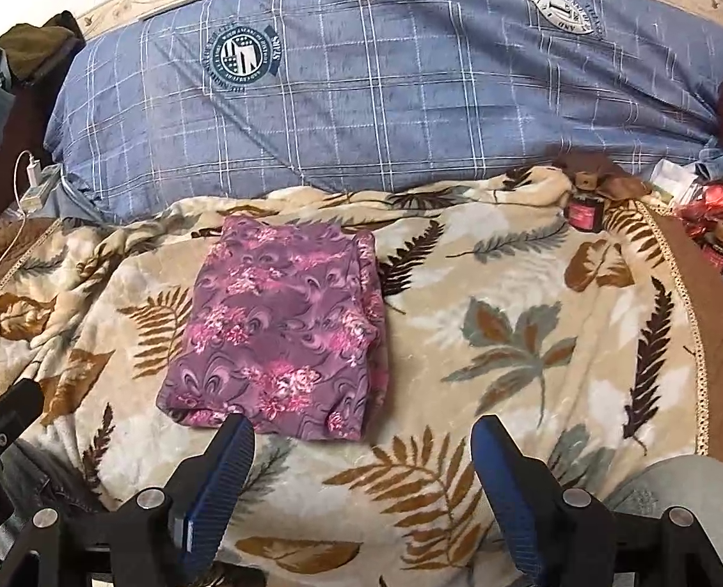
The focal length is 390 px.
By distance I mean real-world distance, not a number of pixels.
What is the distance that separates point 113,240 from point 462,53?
66.8 cm

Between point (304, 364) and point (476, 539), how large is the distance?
0.205m

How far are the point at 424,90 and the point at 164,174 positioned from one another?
0.501 m

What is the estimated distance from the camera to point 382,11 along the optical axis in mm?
540

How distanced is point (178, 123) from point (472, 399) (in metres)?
0.684

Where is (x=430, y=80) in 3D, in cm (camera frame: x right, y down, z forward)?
(11.3, -35.2, 57.2)

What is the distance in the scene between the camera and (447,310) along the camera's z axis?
0.415m

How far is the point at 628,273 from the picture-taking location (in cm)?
37.6

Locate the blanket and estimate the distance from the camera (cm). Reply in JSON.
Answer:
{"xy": [512, 325], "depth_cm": 39.1}

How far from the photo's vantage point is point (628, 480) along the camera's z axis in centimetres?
24.6

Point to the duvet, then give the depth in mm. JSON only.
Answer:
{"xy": [384, 82], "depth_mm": 585}

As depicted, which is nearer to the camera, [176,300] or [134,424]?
[134,424]

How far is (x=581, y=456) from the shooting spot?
0.912ft

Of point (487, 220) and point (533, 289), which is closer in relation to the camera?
point (533, 289)

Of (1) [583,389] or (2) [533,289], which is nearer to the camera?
(1) [583,389]

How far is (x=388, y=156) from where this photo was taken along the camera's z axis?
623mm

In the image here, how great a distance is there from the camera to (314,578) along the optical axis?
0.341m

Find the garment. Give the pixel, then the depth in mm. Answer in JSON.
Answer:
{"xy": [281, 325], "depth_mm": 338}

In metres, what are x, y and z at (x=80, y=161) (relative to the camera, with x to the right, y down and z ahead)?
(-0.611, -0.299, 0.664)

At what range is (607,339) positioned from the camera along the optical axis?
0.345 m
